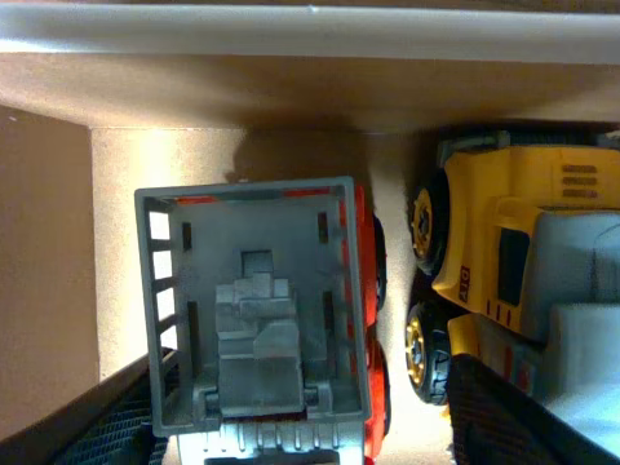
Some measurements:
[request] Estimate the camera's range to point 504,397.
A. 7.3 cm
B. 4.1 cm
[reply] A
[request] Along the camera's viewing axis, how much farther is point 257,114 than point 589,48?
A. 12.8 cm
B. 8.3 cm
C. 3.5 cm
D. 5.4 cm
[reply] D
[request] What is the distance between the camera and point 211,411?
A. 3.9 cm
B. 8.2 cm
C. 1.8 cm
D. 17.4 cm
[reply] B
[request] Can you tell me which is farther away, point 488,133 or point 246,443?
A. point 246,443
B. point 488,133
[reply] B
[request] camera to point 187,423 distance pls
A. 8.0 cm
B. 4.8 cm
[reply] A
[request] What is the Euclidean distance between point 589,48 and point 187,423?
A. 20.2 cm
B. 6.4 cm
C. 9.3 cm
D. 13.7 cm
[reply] C
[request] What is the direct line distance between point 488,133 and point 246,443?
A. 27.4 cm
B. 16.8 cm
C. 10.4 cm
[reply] C
